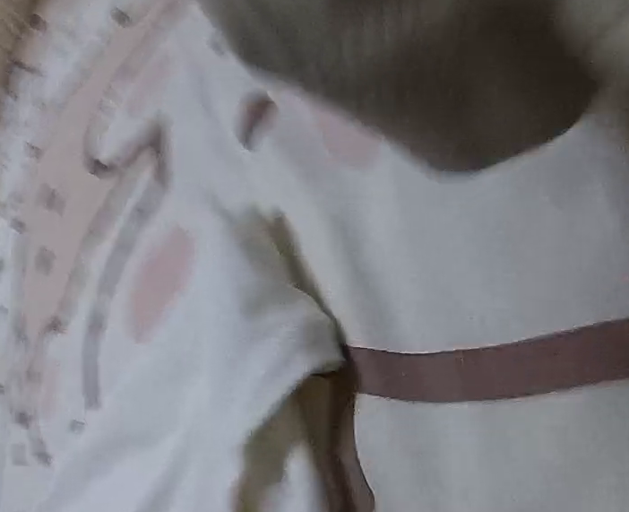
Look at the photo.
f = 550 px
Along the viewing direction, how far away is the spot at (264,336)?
5.5 inches
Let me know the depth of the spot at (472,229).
4.6 inches
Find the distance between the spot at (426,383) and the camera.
4.5 inches
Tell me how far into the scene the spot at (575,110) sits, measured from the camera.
4.0 inches
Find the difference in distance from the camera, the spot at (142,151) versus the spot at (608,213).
7.6 inches
